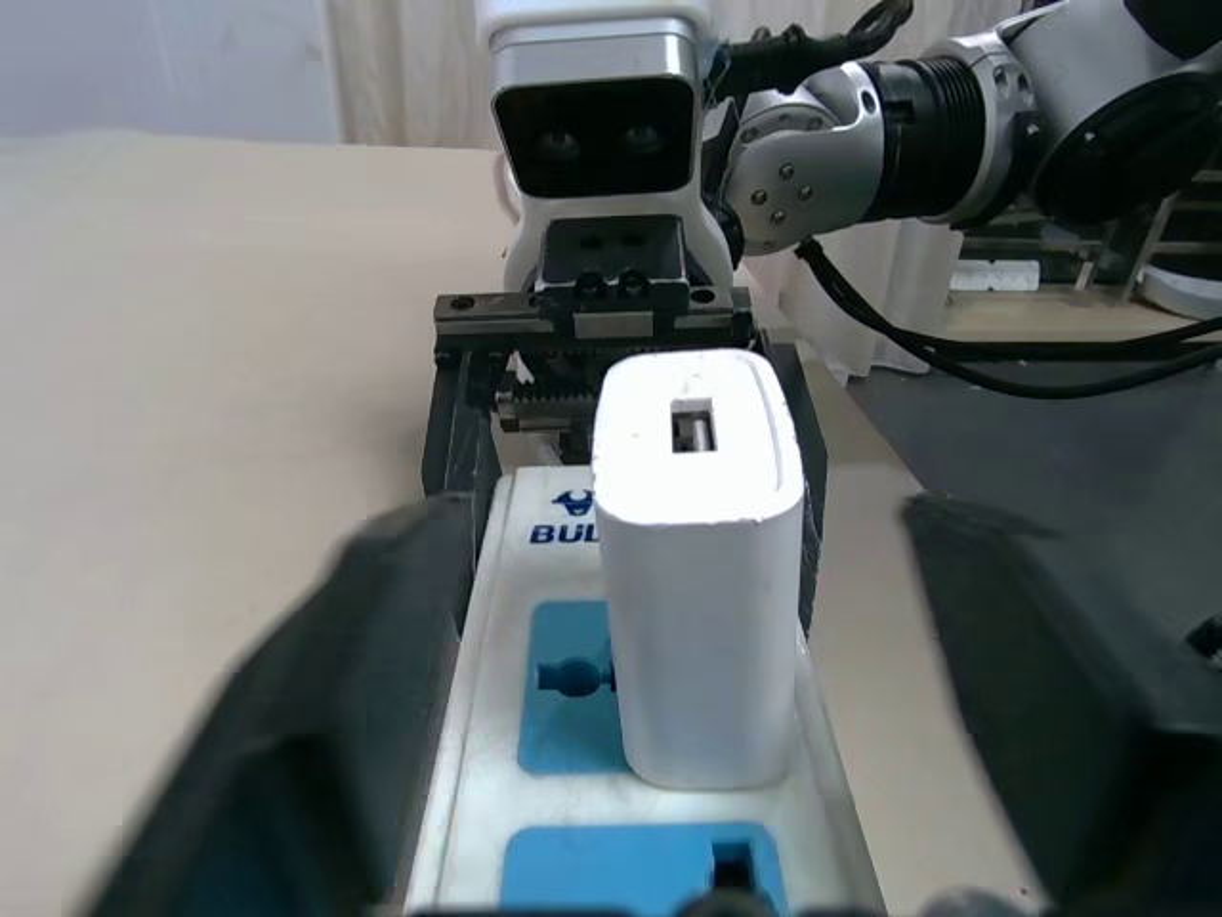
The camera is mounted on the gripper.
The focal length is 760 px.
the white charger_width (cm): 2
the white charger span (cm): 6
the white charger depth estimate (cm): 9
